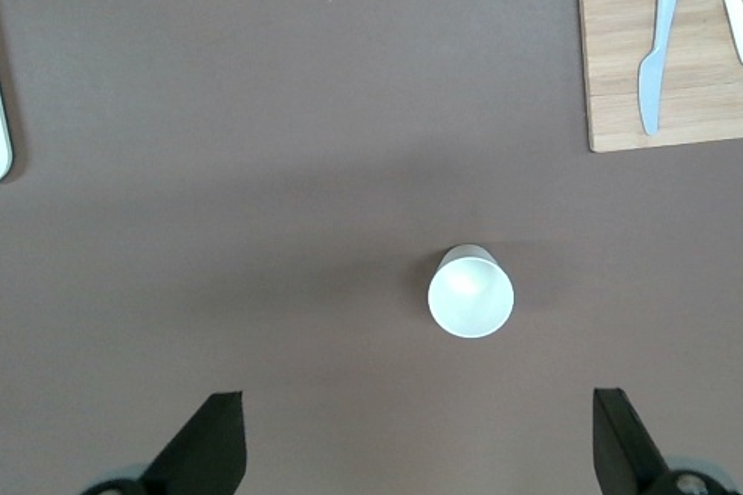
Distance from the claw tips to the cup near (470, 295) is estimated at 38.8cm.
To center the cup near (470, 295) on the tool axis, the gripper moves 2.6cm right and 8.8cm down.
